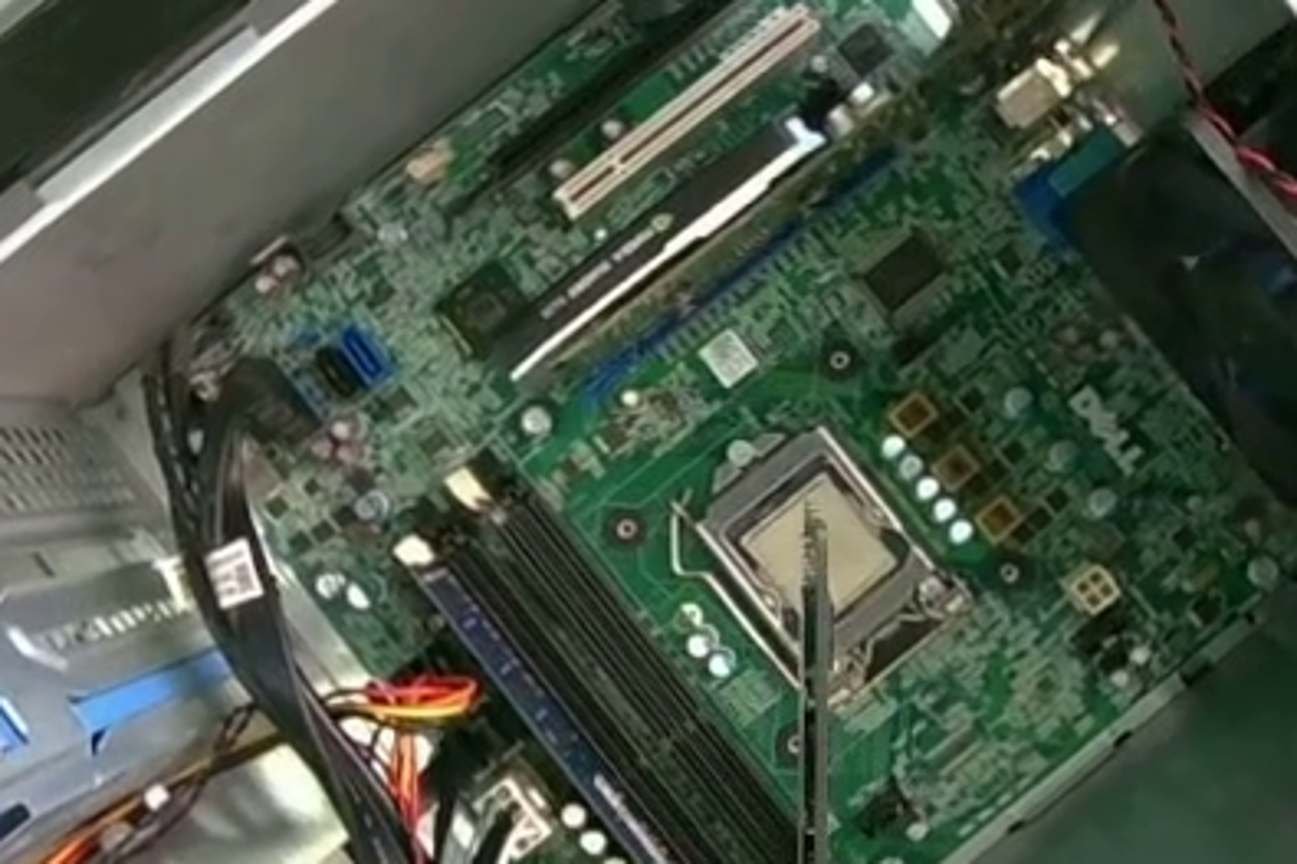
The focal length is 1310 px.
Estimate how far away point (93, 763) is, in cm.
25.4
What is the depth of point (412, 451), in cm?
35.9
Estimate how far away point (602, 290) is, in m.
0.290
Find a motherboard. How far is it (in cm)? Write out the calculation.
Location: (799, 330)
Opposite edges: (500, 87), (1038, 803)
Size in the image = sqrt((1038 - 500)^2 + (803 - 87)^2) = 896 px
Real size: about 24.8 cm
Depth = focal length * real size / size in the image = 1310 * 24.8 / 896 = 36.3 cm
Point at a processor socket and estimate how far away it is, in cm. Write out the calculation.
Location: (894, 599)
Opposite edges: (742, 471), (895, 660)
Size in the image = sqrt((895 - 742)^2 + (660 - 471)^2) = 243 px
Real size: about 6.6 cm
Depth = focal length * real size / size in the image = 1310 * 6.6 / 243 = 35.6 cm
